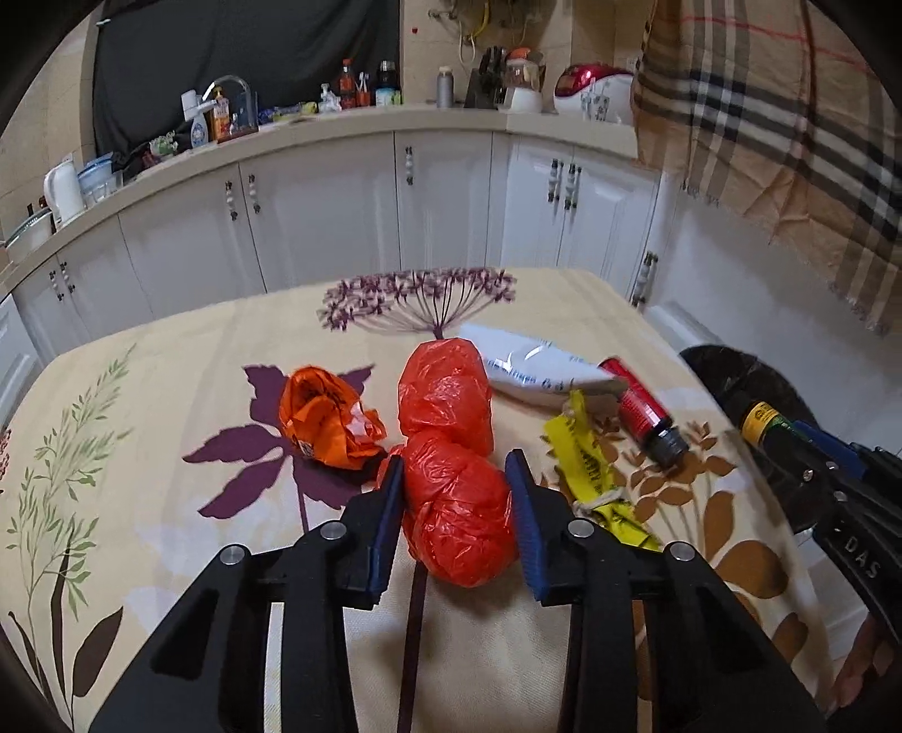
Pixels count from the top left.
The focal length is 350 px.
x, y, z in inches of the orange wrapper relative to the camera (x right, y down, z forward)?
(-2.4, 0.7, 5.9)
